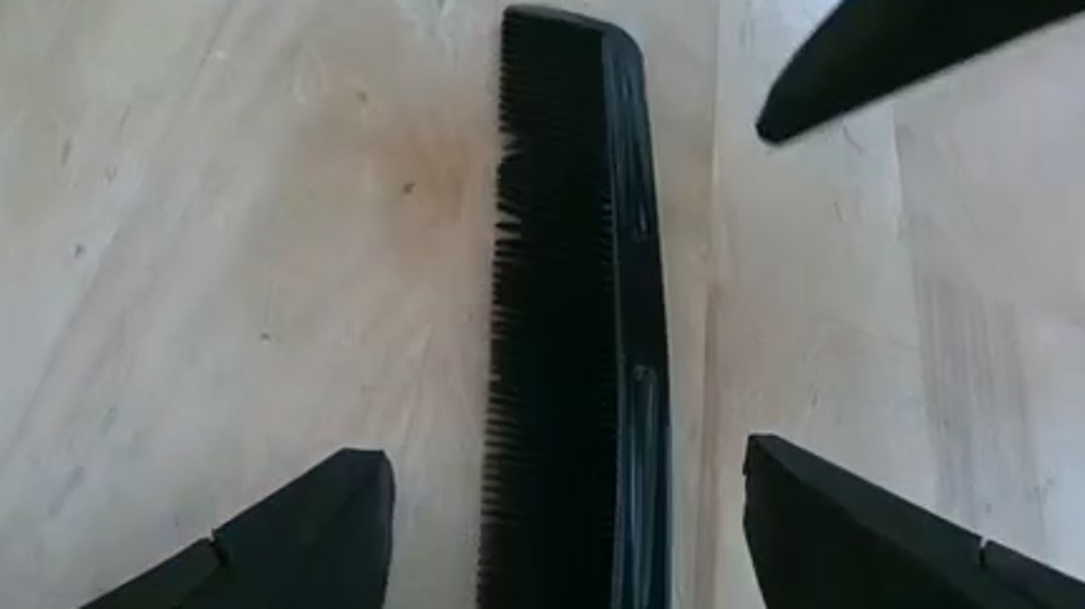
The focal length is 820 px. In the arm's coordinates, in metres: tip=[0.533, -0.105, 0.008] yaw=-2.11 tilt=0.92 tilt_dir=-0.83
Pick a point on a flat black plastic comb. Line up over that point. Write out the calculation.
Flat black plastic comb: at (575, 368)
Spot straight below the gripper: (549, 475)
Offset right in the picture ≈ 0.004 m
Offset up in the picture ≈ 0.016 m
Picture right, in the arm's axes = (cos(yaw), sin(yaw)) = (cos(-2.11), sin(-2.11)) = (-0.513, -0.858)
Picture up, in the arm's axes = (-sin(yaw), cos(yaw)) = (0.858, -0.513)
Move = offset right * picture right + offset up * picture up = 0.004 * (-0.513, -0.858) + 0.016 * (0.858, -0.513) = (0.012, -0.012) m
Goal = tip + move = (0.533, -0.105) + (0.012, -0.012) = (0.545, -0.117) m
Length of the move = sqrt(0.012^2 + (-0.012)^2) = 0.017 m
Lined up before moving (within 0.02 m)? 0.017 < 0.02, so yes
